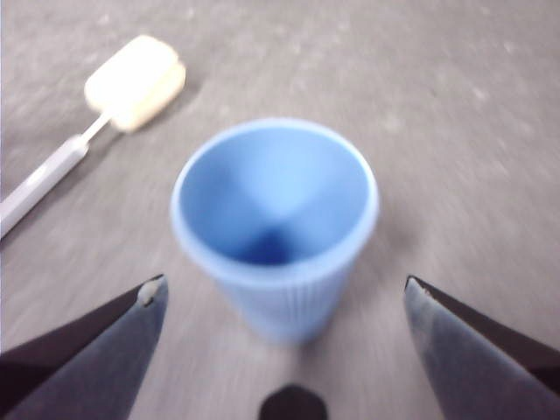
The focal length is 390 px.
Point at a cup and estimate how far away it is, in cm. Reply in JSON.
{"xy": [275, 200], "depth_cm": 19.9}
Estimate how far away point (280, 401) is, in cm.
20.9
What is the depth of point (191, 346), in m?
0.23
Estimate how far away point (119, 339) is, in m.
0.08
